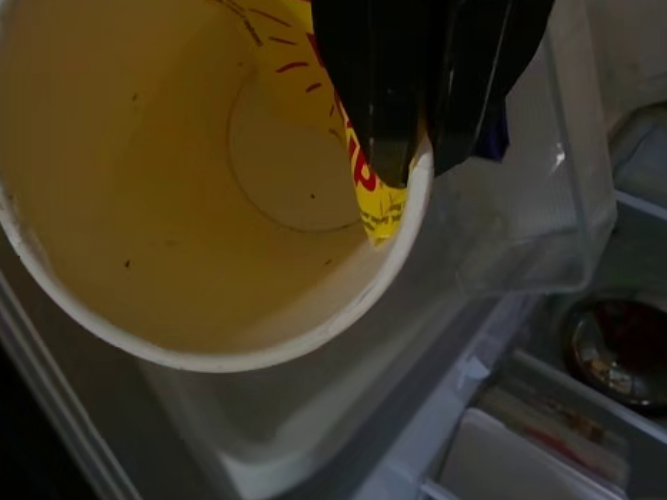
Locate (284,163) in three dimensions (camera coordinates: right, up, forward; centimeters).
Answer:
(-1.5, 2.7, 17.4)

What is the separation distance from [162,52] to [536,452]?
44.8 centimetres

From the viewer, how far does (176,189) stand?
0.152 meters

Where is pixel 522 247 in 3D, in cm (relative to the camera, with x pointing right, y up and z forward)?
(9.5, 0.1, 28.2)

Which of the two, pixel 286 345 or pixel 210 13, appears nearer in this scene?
pixel 286 345

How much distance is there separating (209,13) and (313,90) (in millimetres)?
32

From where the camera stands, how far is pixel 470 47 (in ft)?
0.227

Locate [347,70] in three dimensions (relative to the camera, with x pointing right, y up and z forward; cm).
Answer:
(0.2, 2.3, 7.3)

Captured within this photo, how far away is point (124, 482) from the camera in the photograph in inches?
8.46

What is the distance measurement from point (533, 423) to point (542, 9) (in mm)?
474

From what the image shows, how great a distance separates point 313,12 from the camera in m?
0.069

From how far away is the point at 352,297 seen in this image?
0.333ft

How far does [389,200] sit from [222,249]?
0.064 m

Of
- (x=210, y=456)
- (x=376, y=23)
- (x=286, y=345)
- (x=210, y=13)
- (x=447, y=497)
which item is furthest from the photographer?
(x=447, y=497)

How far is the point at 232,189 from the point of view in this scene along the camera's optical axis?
171 mm

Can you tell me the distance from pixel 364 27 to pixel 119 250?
0.266 feet

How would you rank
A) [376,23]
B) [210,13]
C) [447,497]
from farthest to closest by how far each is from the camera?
[447,497] → [210,13] → [376,23]

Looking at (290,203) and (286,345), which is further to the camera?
(290,203)

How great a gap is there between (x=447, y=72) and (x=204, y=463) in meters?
0.198

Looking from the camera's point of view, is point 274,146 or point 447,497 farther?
point 447,497

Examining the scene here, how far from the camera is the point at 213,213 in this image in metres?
0.161

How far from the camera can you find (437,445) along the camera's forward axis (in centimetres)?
45.4

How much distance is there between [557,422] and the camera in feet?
1.599
